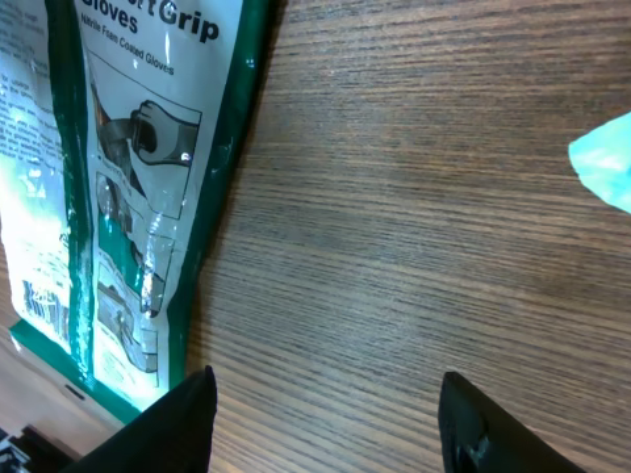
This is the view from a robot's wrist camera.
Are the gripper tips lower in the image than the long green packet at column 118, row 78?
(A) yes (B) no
A

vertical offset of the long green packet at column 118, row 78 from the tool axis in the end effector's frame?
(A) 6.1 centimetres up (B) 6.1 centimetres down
A

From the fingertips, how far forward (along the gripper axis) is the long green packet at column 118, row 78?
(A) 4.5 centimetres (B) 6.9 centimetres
B

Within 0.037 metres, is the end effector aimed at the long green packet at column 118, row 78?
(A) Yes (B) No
B

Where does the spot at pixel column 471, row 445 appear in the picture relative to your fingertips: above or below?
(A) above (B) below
B

